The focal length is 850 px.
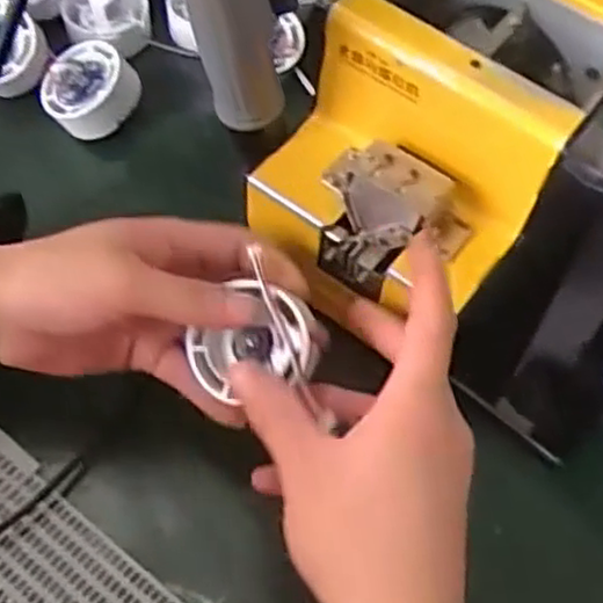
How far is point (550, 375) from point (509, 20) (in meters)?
0.36

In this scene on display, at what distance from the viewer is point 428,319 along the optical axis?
334 mm

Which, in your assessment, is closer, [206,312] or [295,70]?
[206,312]

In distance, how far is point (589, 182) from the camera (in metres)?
0.51

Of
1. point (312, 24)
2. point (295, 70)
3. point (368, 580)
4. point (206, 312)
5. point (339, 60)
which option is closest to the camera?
point (368, 580)

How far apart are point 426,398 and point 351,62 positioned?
16.8 centimetres

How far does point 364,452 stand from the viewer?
0.32 m

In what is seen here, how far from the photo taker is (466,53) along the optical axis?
1.210ft

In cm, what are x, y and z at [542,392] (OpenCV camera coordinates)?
(19.8, 7.5, 69.8)

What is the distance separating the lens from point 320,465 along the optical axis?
12.63 inches

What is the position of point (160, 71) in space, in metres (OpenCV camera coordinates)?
(-0.095, -0.155, 0.571)

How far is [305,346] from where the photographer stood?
1.214ft

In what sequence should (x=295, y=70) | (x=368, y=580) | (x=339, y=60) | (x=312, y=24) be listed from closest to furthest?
1. (x=368, y=580)
2. (x=339, y=60)
3. (x=295, y=70)
4. (x=312, y=24)

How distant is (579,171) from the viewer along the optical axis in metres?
0.50

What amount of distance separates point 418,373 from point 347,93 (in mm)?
157

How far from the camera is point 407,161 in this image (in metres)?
0.39

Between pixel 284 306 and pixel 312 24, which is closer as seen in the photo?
pixel 284 306

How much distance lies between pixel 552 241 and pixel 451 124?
220mm

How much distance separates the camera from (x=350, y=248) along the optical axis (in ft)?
1.34

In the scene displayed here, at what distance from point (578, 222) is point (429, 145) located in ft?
0.62

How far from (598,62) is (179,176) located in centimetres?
25.2

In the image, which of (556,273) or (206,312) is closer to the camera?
(206,312)

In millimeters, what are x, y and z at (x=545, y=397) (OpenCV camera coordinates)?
(201, 79, 698)
